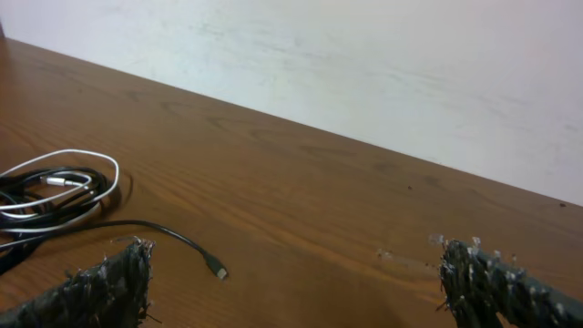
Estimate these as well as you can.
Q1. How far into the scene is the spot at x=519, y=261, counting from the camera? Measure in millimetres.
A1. I'd estimate 374 millimetres.

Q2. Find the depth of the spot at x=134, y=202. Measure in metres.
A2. 0.347 metres.

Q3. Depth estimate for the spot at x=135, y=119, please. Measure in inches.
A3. Approximately 20.5 inches.

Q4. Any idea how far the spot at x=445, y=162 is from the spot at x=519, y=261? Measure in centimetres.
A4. Around 21.7 centimetres, point to point.

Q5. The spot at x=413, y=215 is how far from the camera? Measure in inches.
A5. Depth: 16.4 inches.

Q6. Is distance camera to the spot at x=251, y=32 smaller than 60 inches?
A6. Yes

